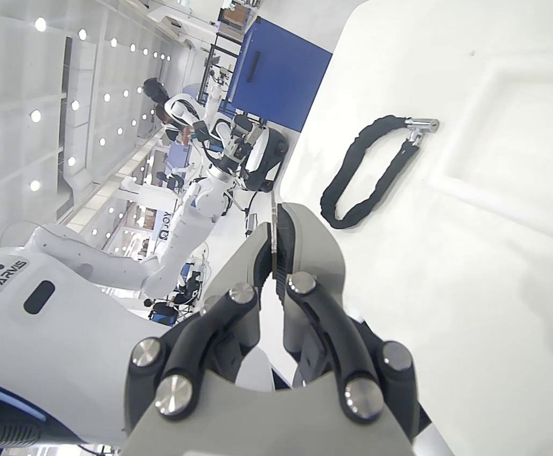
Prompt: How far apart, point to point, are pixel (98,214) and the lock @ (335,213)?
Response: 597.4 centimetres

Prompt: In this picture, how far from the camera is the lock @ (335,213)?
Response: 54.9 centimetres

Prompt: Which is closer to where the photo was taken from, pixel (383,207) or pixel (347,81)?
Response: pixel (383,207)

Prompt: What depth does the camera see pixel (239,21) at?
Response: 489.1 centimetres

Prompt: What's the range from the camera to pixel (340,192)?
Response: 55.3 centimetres

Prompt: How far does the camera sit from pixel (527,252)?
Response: 25.0 centimetres

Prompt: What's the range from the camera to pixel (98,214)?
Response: 511.7 centimetres

